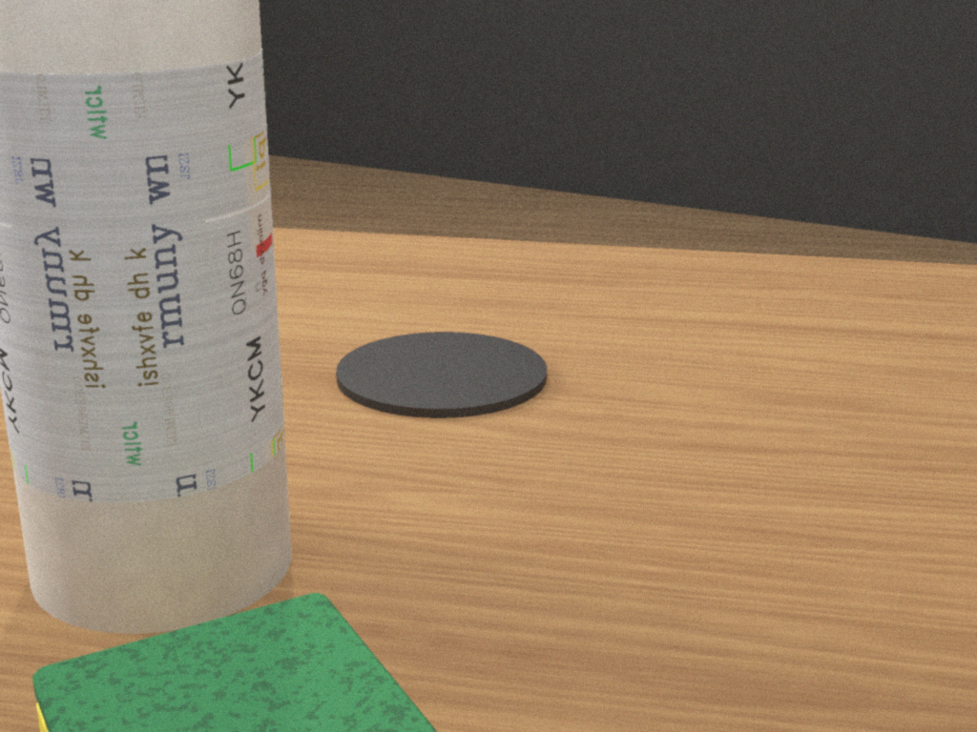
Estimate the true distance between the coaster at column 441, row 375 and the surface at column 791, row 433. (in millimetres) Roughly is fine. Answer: roughly 140 mm
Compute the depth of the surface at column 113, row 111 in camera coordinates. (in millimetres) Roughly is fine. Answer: roughly 292 mm
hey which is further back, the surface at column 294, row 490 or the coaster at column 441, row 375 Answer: the coaster at column 441, row 375
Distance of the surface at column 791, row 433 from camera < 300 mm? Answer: no
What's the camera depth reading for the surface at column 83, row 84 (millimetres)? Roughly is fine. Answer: roughly 289 mm
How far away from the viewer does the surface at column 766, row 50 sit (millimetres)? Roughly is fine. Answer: roughly 3373 mm
